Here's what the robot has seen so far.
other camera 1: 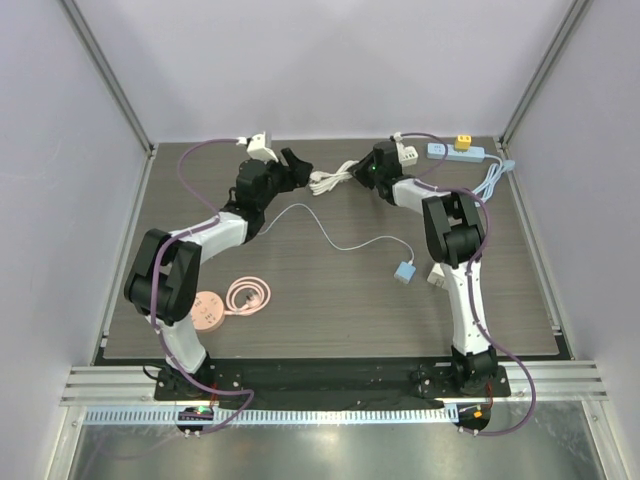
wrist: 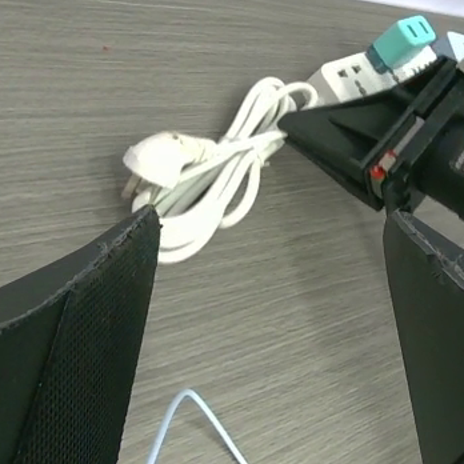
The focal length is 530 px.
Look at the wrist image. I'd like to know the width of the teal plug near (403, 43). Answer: Around 3.3 cm, I'd say.
